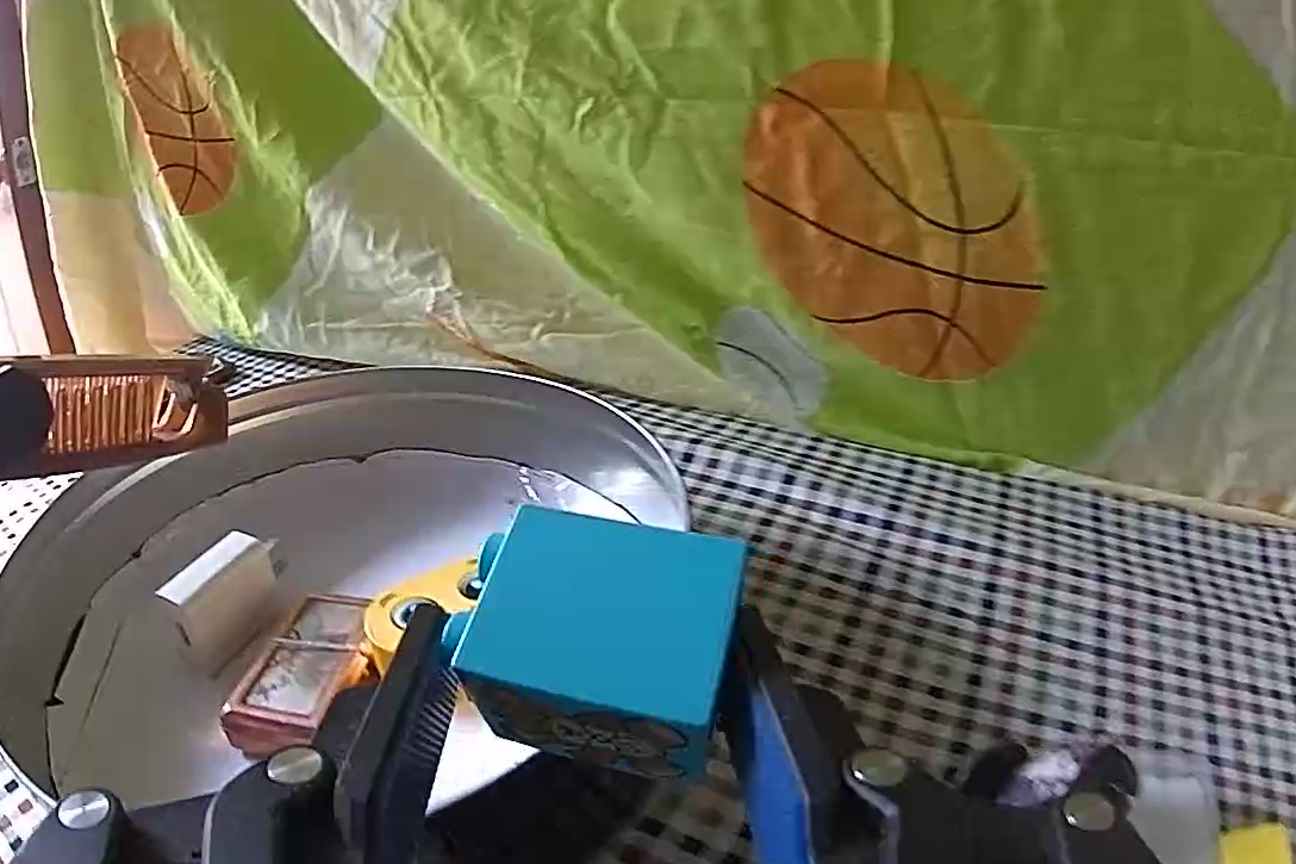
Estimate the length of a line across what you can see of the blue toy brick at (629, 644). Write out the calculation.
Physical size ≈ 3.7 cm
Endpoints: (472, 612), (723, 664)
Size in the image = √((723 - 472)² + (664 - 612)²) = 256 px
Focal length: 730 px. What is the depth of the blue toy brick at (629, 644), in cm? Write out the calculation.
Depth = focal length · physical size / size in the image = 730 · 3.7 / 256 = 10.6 cm
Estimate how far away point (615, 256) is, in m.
0.406
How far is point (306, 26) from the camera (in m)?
0.418
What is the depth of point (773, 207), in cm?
33.8
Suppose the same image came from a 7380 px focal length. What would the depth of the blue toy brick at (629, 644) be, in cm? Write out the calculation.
Depth = focal length · physical size / size in the image = 7380 · 3.7 / 256 = 106.7 cm
